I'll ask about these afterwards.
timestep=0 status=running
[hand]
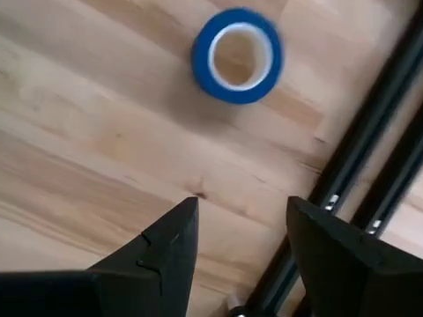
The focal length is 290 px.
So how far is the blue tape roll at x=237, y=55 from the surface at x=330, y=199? 5.5 in
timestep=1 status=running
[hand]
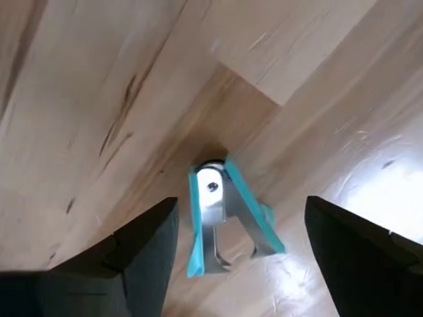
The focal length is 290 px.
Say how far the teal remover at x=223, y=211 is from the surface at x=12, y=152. 3.8 in
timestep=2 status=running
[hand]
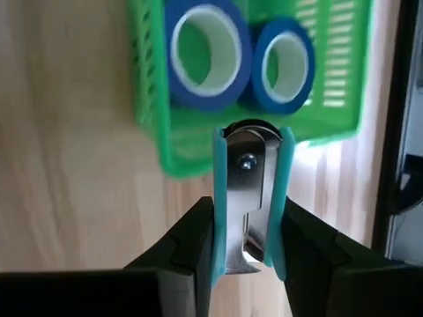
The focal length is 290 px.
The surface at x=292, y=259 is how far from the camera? 3.1 in
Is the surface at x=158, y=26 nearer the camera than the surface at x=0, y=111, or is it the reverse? the surface at x=158, y=26
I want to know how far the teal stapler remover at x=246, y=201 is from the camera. 3.6 in
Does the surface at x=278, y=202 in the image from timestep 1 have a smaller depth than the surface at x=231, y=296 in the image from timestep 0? yes
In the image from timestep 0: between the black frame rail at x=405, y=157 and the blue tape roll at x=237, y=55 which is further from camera the black frame rail
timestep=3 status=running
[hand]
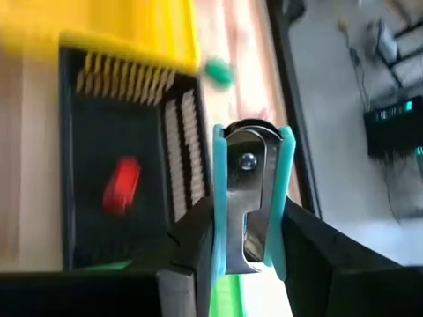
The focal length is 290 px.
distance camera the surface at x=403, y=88 112.6 in
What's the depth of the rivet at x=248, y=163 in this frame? 3.4 in
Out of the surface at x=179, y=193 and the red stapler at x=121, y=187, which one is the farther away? the surface at x=179, y=193
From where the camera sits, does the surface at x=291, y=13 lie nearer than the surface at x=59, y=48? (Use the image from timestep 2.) no
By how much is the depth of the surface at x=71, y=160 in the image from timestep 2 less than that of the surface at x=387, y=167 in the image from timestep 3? 98.0 in
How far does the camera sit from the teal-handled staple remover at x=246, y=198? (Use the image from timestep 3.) 3.6 in
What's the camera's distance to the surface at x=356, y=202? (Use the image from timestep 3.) 86.7 in
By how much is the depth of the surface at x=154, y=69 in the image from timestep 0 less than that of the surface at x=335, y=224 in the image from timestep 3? 69.6 in
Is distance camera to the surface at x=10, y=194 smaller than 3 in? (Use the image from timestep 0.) no
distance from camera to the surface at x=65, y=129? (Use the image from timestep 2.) 5.7 in
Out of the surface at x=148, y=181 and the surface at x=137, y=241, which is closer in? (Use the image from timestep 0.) the surface at x=137, y=241
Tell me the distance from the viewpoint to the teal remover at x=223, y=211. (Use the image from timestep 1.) 4.9 in
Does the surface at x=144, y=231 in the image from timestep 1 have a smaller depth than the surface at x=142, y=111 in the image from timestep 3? yes
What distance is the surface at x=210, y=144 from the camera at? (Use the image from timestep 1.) 5.1 in
